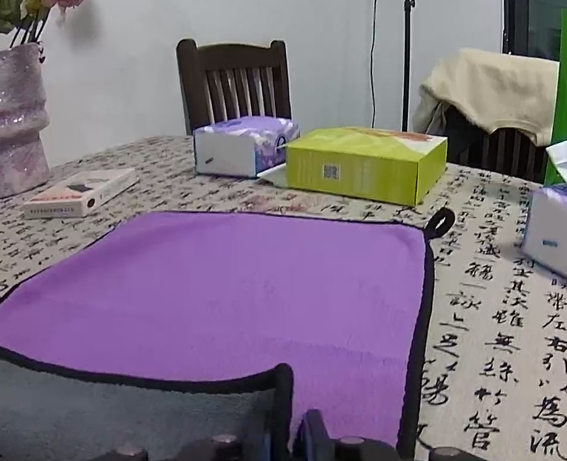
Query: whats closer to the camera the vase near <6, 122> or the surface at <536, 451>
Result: the surface at <536, 451>
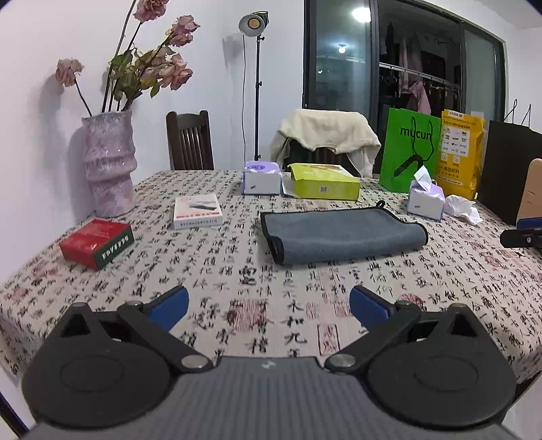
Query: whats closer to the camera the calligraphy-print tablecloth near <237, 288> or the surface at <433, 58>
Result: the calligraphy-print tablecloth near <237, 288>
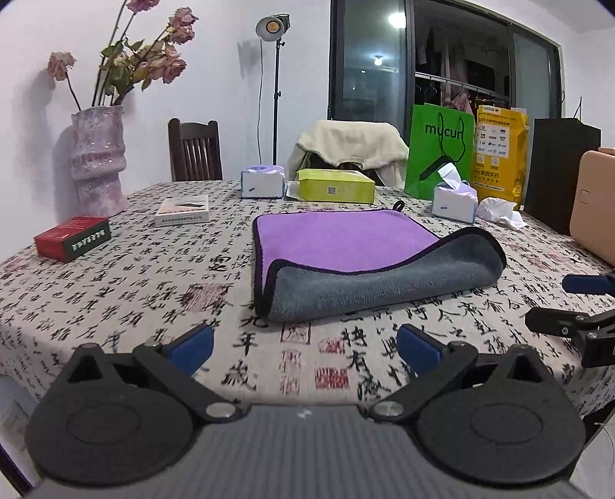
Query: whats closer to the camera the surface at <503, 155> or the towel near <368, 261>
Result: the towel near <368, 261>
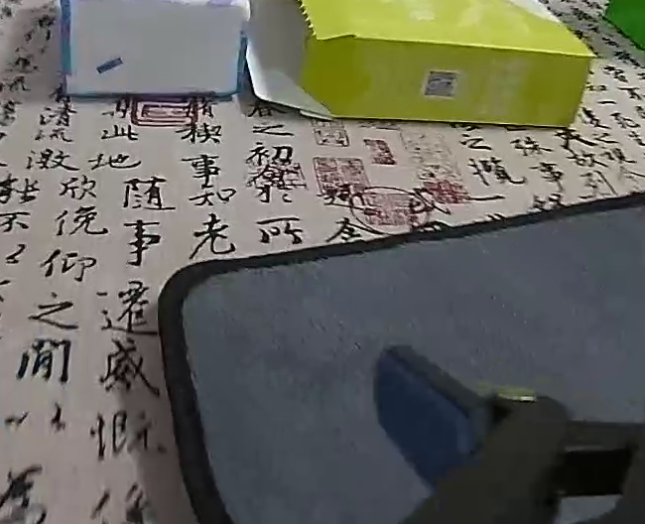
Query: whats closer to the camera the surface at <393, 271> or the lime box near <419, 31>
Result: the surface at <393, 271>
